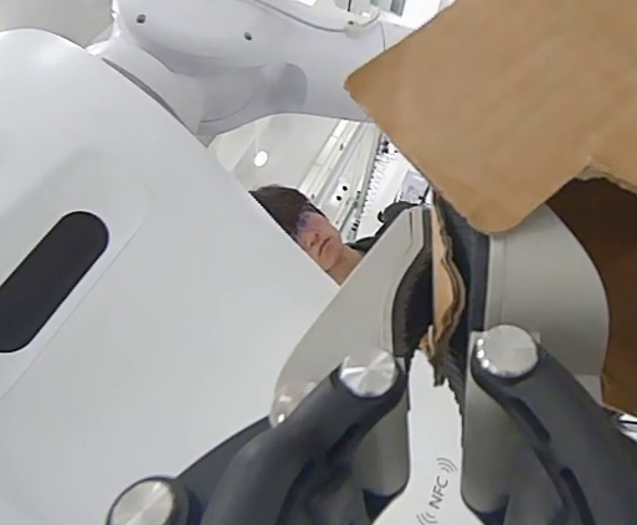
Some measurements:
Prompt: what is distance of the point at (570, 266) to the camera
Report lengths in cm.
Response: Close to 8.5 cm.

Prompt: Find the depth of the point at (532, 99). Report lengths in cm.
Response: Depth: 8.8 cm.

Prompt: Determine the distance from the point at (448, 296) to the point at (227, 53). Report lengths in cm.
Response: ~39.2 cm

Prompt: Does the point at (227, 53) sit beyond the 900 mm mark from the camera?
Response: No.

